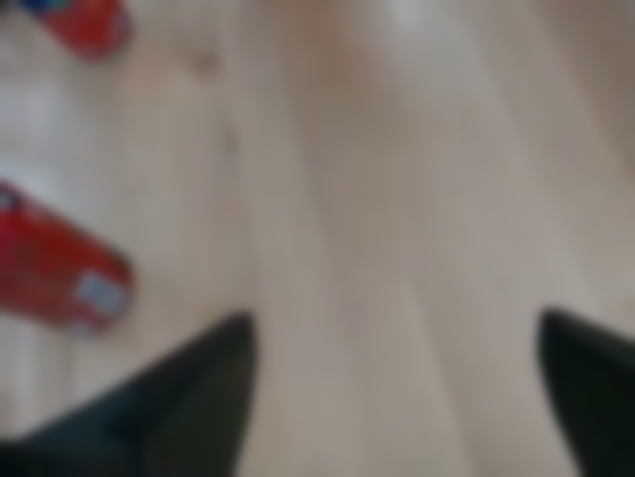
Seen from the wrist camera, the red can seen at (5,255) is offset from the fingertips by 0.187 metres left.
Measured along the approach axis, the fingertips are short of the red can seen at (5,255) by 0.153 metres.
